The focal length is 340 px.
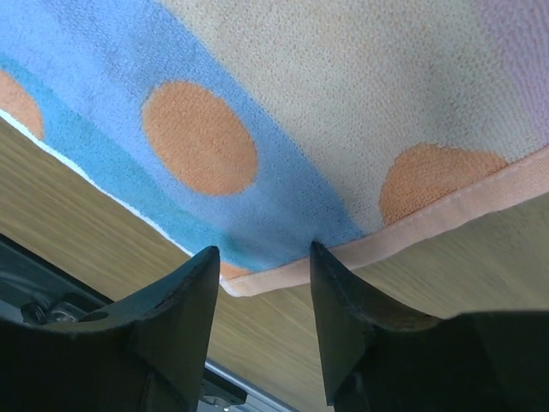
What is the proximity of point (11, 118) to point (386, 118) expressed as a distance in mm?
149

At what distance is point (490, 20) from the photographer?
75 mm

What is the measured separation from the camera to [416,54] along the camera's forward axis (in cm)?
8.4

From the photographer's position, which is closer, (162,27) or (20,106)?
(162,27)

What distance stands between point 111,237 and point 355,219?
0.141 metres

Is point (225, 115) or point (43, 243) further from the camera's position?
point (43, 243)

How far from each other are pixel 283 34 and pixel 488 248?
103mm

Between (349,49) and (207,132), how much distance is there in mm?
55

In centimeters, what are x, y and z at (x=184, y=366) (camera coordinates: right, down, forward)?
(-2.4, 4.0, 8.6)

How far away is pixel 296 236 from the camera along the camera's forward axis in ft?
0.467

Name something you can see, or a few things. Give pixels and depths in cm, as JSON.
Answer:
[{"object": "towel", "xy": [343, 103], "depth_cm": 9.8}]

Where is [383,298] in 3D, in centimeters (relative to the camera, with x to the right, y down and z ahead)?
(2.8, 2.3, 8.8)

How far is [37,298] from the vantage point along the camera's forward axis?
0.963ft

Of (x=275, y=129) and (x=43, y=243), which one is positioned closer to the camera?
(x=275, y=129)

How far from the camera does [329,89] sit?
9.7 centimetres

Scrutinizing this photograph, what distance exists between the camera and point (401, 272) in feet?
0.480

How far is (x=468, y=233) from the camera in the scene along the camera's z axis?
0.396ft

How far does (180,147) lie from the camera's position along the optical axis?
125mm
